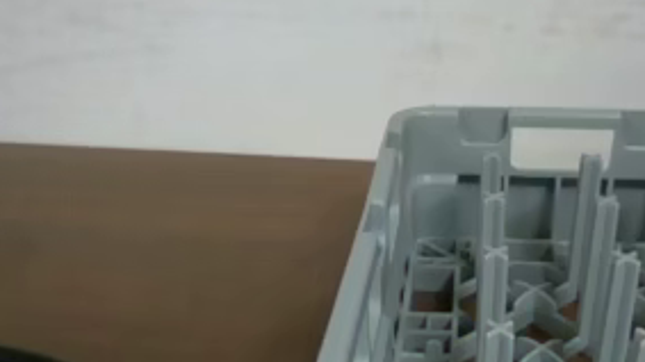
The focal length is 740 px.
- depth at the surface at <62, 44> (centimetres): 67.9
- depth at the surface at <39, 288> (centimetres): 48.9
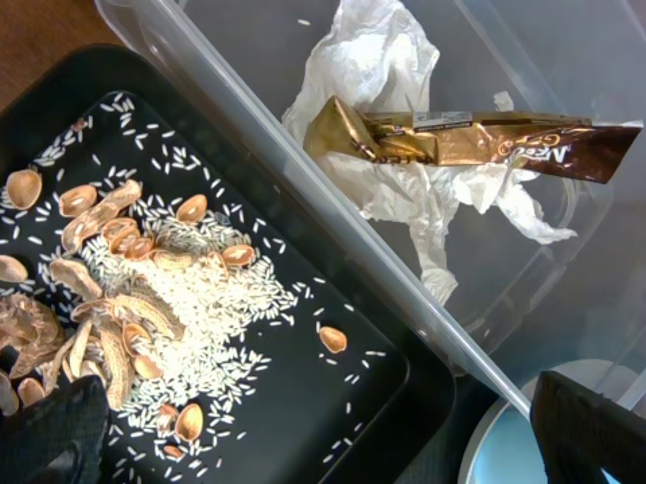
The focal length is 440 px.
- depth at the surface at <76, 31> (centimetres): 22.9
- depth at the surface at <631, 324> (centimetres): 23.4
